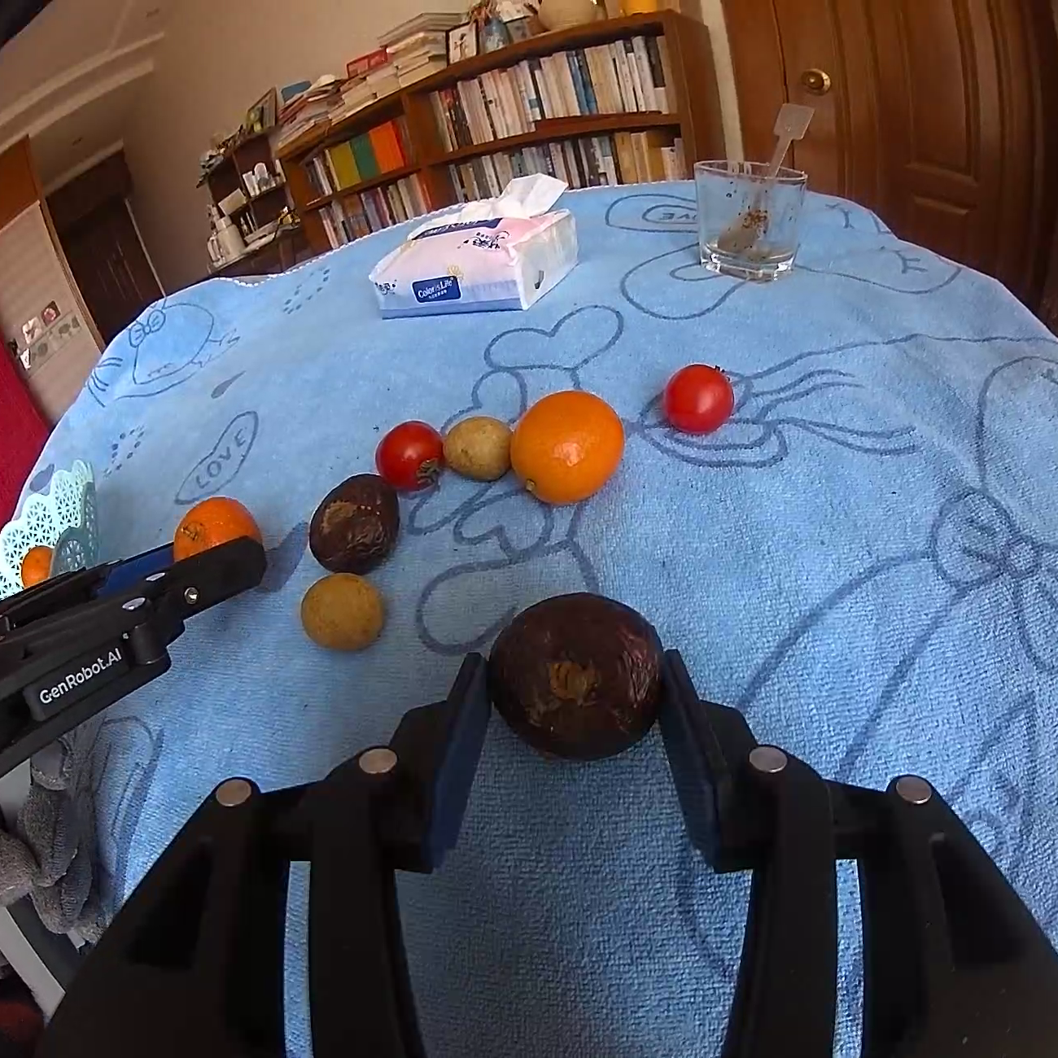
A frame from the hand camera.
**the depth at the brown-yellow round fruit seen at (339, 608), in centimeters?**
The depth is 14.2 cm.

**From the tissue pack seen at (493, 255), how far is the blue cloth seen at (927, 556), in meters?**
I get 0.273 m.

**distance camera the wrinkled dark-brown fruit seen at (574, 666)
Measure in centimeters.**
Looks like 10.4 cm.

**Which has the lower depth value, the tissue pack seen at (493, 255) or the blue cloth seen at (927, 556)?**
Should be the blue cloth.

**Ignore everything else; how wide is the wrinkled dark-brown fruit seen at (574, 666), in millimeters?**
39 mm

